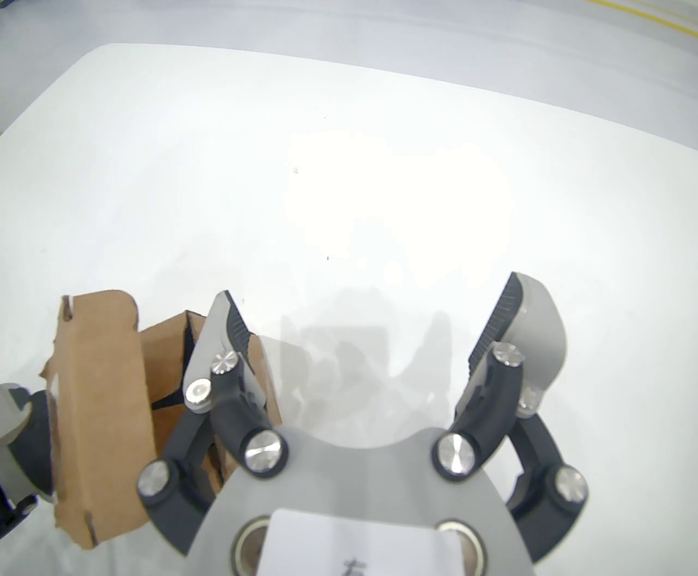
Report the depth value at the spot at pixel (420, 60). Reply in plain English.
138.8 cm.

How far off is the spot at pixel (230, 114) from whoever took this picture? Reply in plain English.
About 30.5 cm.

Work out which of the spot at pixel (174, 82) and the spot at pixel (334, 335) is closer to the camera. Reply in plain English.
Looks like the spot at pixel (334, 335).

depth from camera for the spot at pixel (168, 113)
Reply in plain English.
That's 31.4 cm.

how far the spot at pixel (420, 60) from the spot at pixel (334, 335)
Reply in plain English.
Around 171.9 cm, point to point.

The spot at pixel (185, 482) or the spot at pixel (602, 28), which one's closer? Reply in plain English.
The spot at pixel (185, 482) is in front.

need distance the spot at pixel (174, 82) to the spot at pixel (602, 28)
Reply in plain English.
Approximately 252.9 cm.

